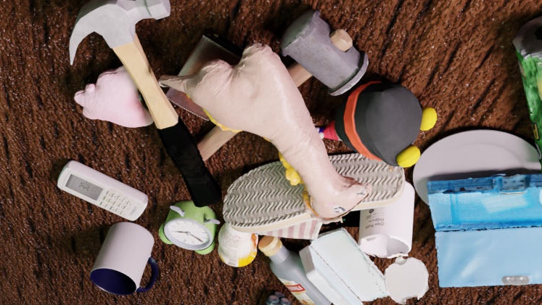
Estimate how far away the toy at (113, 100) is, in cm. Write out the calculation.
Opposite edges: (104, 71), (137, 127)
True size: about 8.6 cm
Size in pixels = sqrt((137 - 104)^2 + (127 - 71)^2) = 65 px
Focal length: about 670 px
Distance from the camera = focal length * true size / size in pixels = 670 * 8.6 / 65 = 88.6 cm
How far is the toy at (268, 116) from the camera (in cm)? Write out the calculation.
Opposite edges: (208, 62), (367, 196)
True size: about 25.5 cm
Size in pixels = sqrt((367 - 208)^2 + (196 - 62)^2) = 208 px
Distance from the camera = focal length * true size / size in pixels = 670 * 25.5 / 208 = 82.1 cm
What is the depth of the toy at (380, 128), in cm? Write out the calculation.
Opposite edges: (336, 112), (420, 153)
True size: about 11.5 cm
Size in pixels = sqrt((420 - 336)^2 + (153 - 112)^2) = 93 px
Distance from the camera = focal length * true size / size in pixels = 670 * 11.5 / 93 = 82.8 cm
